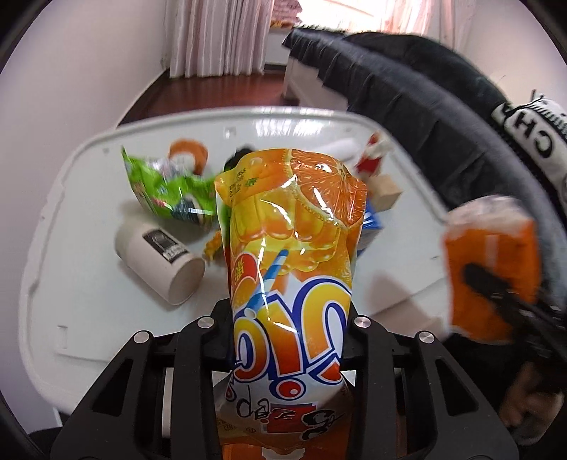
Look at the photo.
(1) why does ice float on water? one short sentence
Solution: Ice is less dense than liquid water.
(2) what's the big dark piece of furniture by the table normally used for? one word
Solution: Sitting
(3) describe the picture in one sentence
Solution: A black two-fingered gripper is at an orange pouch in front of a white table with assorted small items on it, with a dark sofa behind.
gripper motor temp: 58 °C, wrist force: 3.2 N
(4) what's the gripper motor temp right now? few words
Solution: 58 °C
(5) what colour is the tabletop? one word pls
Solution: White
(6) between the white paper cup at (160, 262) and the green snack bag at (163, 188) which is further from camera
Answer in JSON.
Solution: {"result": "green snack bag"}
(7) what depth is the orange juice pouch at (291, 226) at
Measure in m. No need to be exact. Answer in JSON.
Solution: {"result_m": 0.08}
